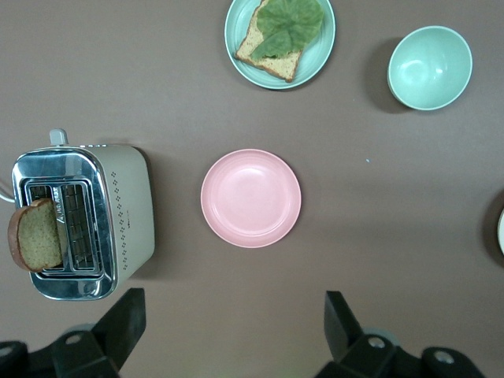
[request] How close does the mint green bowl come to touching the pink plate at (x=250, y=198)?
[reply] 23 cm
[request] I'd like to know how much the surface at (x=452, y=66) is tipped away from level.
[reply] 40°
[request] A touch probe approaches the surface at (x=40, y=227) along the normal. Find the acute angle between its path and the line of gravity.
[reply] 83°
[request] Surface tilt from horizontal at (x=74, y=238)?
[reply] 16°
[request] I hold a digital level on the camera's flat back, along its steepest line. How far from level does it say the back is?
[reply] 10°
